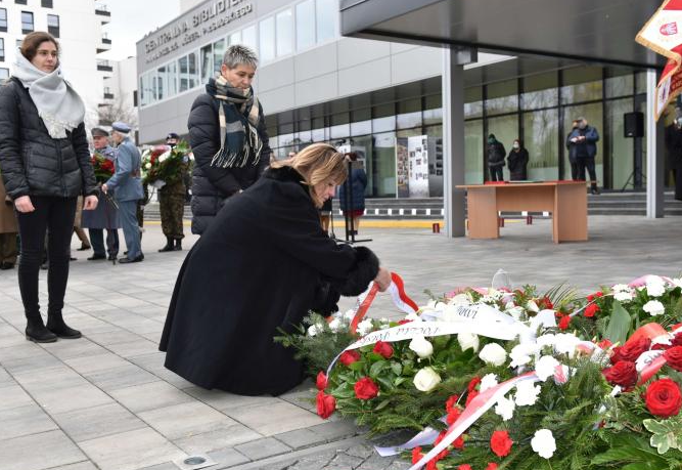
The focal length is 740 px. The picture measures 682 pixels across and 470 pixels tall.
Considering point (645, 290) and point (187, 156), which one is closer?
point (645, 290)

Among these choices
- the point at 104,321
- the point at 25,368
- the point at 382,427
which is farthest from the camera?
the point at 104,321

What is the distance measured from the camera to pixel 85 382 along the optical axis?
3968 millimetres

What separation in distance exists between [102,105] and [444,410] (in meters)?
72.4

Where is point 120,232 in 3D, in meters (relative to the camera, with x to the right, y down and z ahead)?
(-6.33, -0.06, 21.35)

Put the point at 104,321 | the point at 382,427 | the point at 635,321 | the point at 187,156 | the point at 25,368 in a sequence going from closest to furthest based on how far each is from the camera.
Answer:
the point at 382,427, the point at 635,321, the point at 25,368, the point at 104,321, the point at 187,156

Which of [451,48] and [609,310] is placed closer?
[609,310]

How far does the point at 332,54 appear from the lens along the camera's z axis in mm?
26330

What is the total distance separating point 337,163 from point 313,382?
114 cm

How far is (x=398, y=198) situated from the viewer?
1052 inches

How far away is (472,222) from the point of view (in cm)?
1291

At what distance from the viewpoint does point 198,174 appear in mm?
4810

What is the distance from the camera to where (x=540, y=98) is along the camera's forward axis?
23.2 metres

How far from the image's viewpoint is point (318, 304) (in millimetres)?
3787

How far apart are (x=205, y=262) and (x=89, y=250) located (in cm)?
1048

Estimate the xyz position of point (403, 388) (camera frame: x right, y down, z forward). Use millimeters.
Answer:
(249, 613, 2946)

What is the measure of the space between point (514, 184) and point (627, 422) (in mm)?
9688

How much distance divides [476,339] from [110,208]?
28.8 ft

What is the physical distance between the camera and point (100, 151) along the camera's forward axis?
1115 centimetres

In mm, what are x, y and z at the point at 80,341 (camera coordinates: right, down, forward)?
(-1781, 727, 5087)

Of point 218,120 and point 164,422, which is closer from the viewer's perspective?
point 164,422

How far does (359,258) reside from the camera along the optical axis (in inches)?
141

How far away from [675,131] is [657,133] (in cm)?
261
